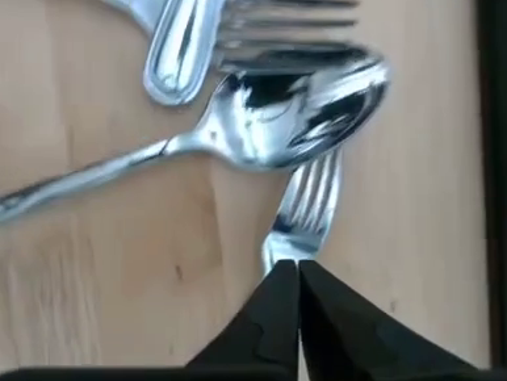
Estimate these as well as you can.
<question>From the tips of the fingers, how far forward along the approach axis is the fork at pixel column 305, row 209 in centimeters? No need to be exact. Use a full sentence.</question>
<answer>Counting only the direction the gripper points, the fork at pixel column 305, row 209 is ahead of the jaw tips by 5 centimeters.</answer>
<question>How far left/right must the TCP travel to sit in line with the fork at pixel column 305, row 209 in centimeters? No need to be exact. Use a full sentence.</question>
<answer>The arm's lateral step to align the jaws with the fork at pixel column 305, row 209 is 1 centimeter right.</answer>
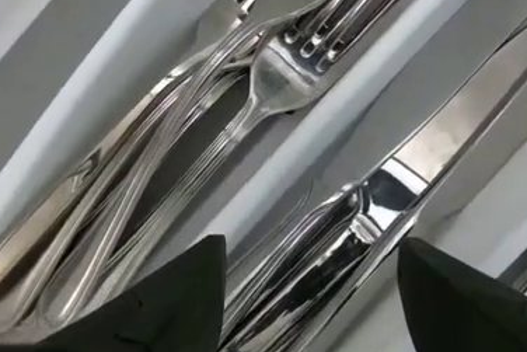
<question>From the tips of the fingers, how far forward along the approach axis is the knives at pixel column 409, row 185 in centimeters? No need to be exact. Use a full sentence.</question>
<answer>Counting only the direction the gripper points, the knives at pixel column 409, row 185 is ahead of the jaw tips by 4 centimeters.</answer>
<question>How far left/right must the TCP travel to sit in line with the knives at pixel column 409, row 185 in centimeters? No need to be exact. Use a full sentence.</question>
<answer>The arm's lateral step to align the jaws with the knives at pixel column 409, row 185 is 3 centimeters right.</answer>
